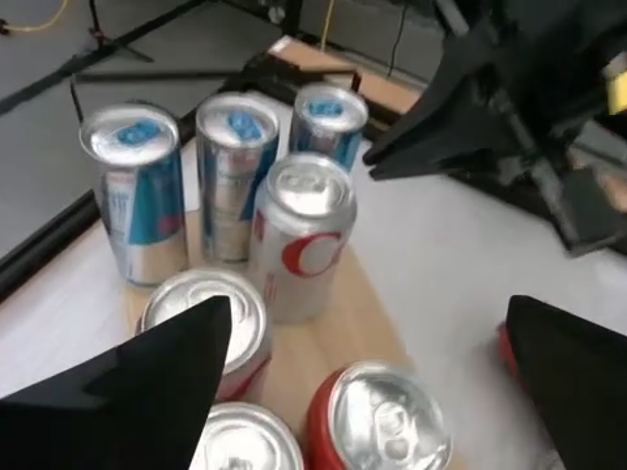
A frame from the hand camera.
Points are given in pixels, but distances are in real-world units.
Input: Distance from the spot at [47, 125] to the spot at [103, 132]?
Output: 1.804 m
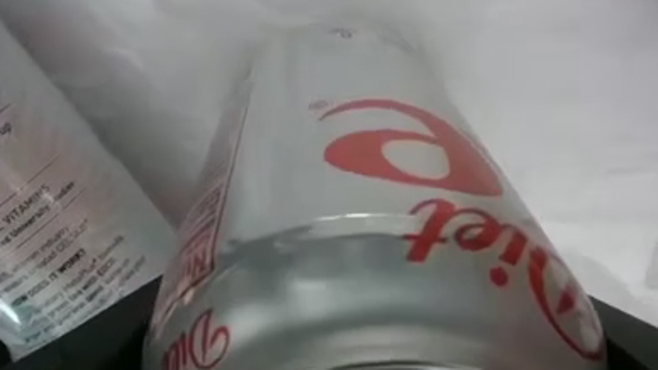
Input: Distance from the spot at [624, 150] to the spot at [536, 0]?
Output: 0.057 m
